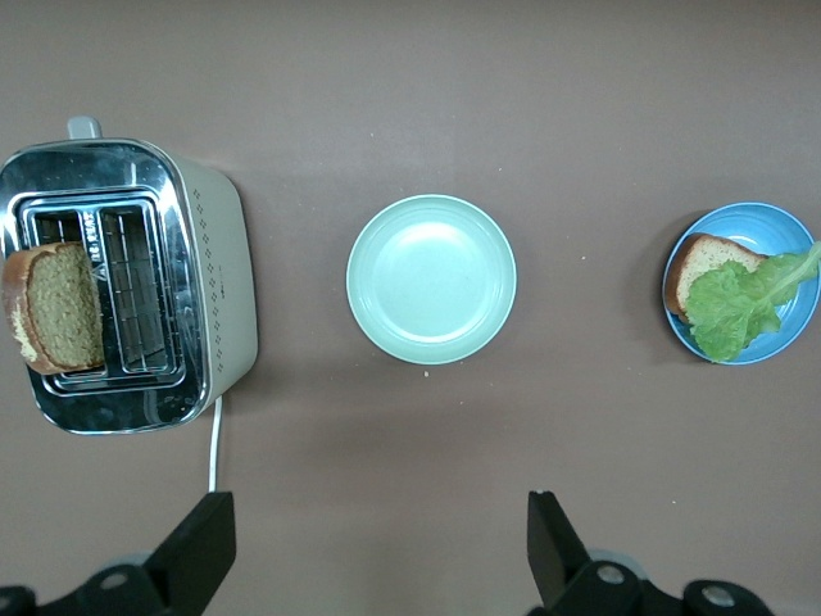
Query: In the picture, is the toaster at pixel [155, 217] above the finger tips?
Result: Yes.
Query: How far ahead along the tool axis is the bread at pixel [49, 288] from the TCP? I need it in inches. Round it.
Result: The bread at pixel [49, 288] is 9 inches ahead.
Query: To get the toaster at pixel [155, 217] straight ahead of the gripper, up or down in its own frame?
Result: It's up in the gripper's frame.
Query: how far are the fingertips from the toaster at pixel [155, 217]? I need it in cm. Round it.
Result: My estimate: 34 centimeters.
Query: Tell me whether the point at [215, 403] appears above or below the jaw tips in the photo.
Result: In the photo, the point at [215, 403] is above the jaw tips.
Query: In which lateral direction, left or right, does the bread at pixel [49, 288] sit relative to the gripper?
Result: Pretty sure it's left.
